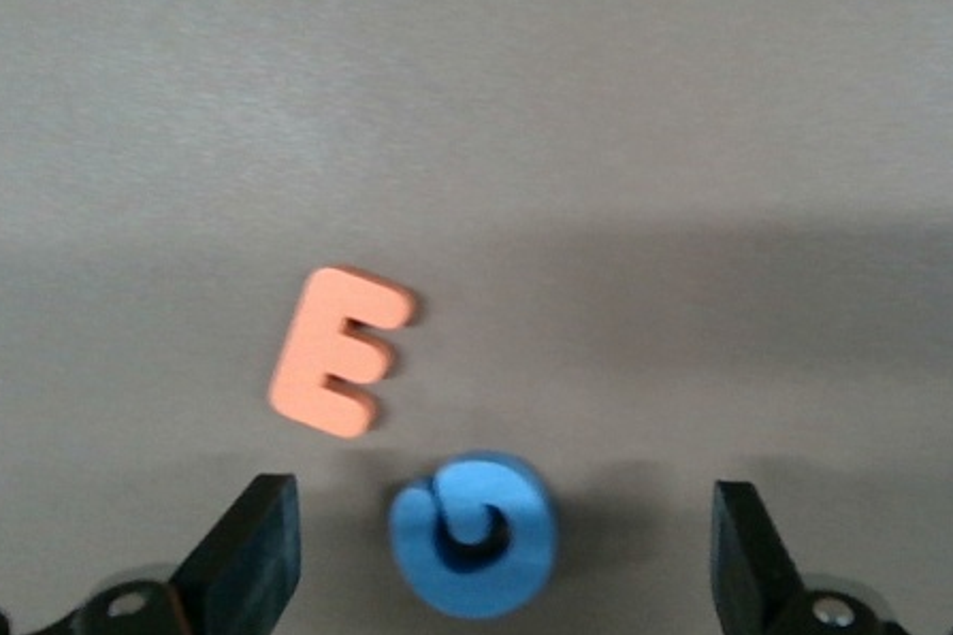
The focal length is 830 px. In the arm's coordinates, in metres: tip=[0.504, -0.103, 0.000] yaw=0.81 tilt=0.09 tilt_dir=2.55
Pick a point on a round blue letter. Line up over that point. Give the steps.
Round blue letter: pixel (476, 538)
Where the gripper would land: (504, 530)
Gap right in the image ≈ -0.005 m
Gap up in the image ≈ -0.002 m
Image right, in the arm's axes = (cos(yaw), sin(yaw)) = (cos(0.81), sin(0.81)) = (0.689, 0.724)
Image up, in the arm's axes = (-sin(yaw), cos(yaw)) = (-0.724, 0.689)
Move = gap right × image right + gap up × image up = -0.005 × (0.689, 0.724) + (-0.002) × (-0.724, 0.689) = (-0.002, -0.005) m
Target = tip + move = (0.504, -0.103) + (-0.002, -0.005) = (0.502, -0.108) m
Length of the move = √((-0.002)² + (-0.005)²) = 0.005 m
Lined up before moving (within 0.02 m)? 0.005 < 0.02, so yes
